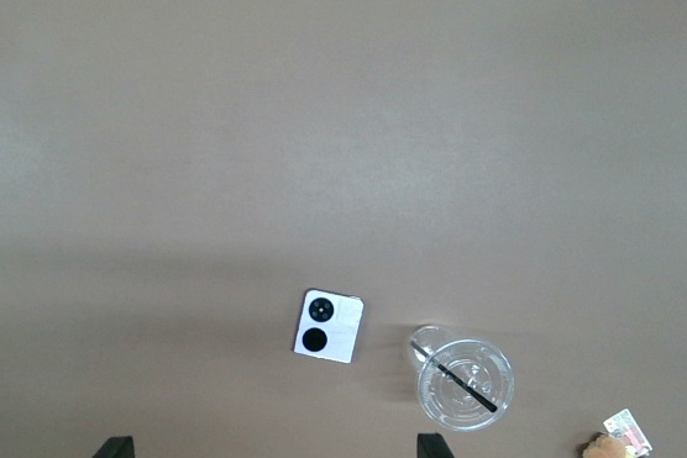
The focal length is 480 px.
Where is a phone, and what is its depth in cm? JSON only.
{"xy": [331, 315], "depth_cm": 60.6}
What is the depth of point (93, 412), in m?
0.633
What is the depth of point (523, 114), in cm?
57.8
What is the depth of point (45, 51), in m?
0.576
